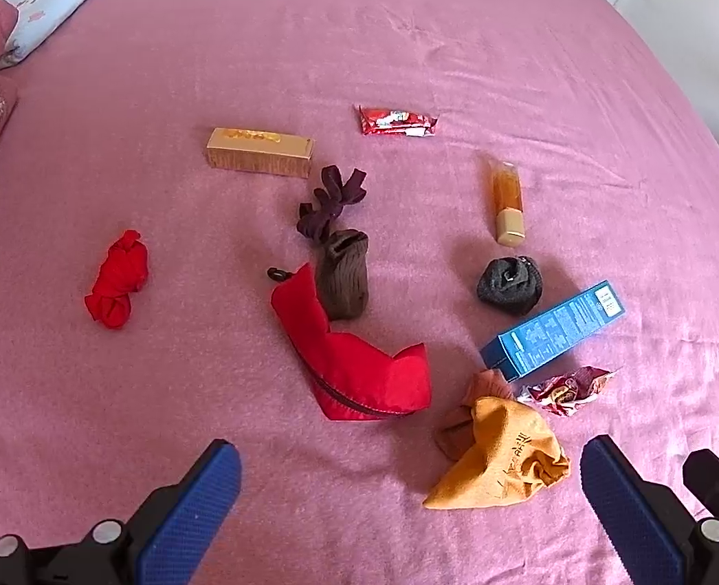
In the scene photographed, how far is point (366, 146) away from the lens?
52.0 centimetres

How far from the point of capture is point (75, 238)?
408 mm

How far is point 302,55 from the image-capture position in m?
0.59

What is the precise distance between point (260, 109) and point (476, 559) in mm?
580

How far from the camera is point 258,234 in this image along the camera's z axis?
17.65 inches

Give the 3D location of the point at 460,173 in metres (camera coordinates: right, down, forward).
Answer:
(0.128, -0.156, 0.525)

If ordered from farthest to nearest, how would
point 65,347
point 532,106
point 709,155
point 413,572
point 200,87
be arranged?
point 709,155 > point 532,106 > point 200,87 > point 65,347 > point 413,572

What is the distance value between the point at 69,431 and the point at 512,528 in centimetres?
43.4

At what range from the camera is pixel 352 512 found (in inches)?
12.92

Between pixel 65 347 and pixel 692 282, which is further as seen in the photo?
pixel 692 282

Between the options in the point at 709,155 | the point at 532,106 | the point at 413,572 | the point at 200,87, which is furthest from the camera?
the point at 709,155

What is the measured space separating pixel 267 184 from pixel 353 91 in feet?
0.68

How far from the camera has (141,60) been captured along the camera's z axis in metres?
0.55

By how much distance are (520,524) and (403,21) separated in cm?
83.3

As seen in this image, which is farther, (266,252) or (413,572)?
(266,252)

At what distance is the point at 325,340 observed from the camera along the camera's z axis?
0.32 metres

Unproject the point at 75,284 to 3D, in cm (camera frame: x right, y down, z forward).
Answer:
(-31.0, -1.5, 38.5)

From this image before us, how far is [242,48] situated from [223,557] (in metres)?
0.68

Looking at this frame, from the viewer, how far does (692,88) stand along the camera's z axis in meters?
1.62

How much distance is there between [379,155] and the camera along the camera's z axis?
51.7cm

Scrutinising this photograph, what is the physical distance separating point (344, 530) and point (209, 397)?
0.17m

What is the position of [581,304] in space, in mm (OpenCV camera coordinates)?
(234, 10, 404)

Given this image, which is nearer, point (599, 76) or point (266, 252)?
point (266, 252)
